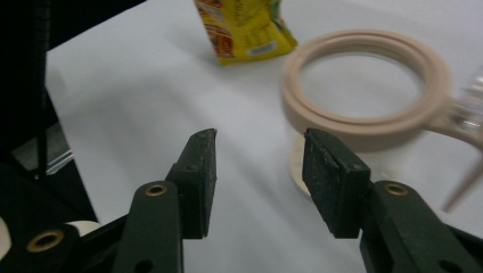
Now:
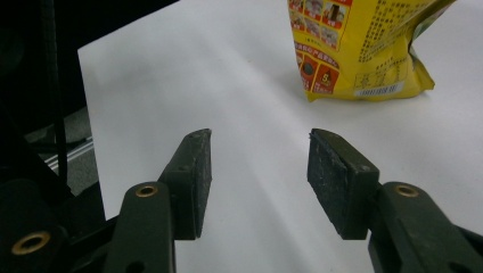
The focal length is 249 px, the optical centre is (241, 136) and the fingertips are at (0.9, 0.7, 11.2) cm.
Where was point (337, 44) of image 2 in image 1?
[223, 18]
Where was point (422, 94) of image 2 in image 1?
[293, 50]
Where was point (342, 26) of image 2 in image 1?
[222, 6]
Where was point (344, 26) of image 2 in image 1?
[224, 6]
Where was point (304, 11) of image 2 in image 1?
[202, 1]
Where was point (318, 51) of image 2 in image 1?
[217, 27]
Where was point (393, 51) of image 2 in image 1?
[259, 19]
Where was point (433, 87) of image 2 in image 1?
[298, 44]
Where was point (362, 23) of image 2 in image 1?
[230, 1]
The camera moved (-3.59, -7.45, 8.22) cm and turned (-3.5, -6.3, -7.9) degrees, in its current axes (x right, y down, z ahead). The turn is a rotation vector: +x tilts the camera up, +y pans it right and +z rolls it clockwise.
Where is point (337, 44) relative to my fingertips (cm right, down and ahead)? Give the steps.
Same point in image 1: (223, 18)
Lens distortion: small
With the camera's turn undone = (223, 18) rotated by (3.5, 6.3, 7.9) degrees = (268, -1)
Disparity in x = 268 - 337 = -69 px
Pixels from centre = 268 - 241 = 27 px
Depth = (focal length * move right - pixels from centre * move ahead) / disparity = (249 * (-3.59) - 27 * 8.22) / (-69) = (-893.91 - 221.94) / (-69) = -1115.85 / (-69) = 16.2 cm
Right of the camera ≈ 6.4 cm
Down from the camera ≈ -6.0 cm
Offset = (right, down, depth) - fingertips = (6.4, -6.0, 16.2) - (0.9, 0.7, 11.2) = (5.5, -6.7, 5.0) cm
Between the fingers? no
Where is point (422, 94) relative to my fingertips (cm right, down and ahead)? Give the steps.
Same point in image 1: (293, 50)
Lens distortion: small
With the camera's turn undone = (293, 50) rotated by (3.5, 6.3, 7.9) degrees = (337, 40)
Disparity in x = 337 - 422 = -85 px
Pixels from centre = 337 - 241 = 96 px
Depth = (focal length * move right - pixels from centre * move ahead) / disparity = (249 * (-3.59) - 96 * 8.22) / (-85) = (-893.91 - 789.12) / (-85) = -1683.03 / (-85) = 19.8 cm
Right of the camera ≈ 14.6 cm
Down from the camera ≈ -3.3 cm
Offset = (right, down, depth) - fingertips = (14.6, -3.3, 19.8) - (0.9, 0.7, 11.2) = (13.7, -4.0, 8.6) cm
Between the fingers? no
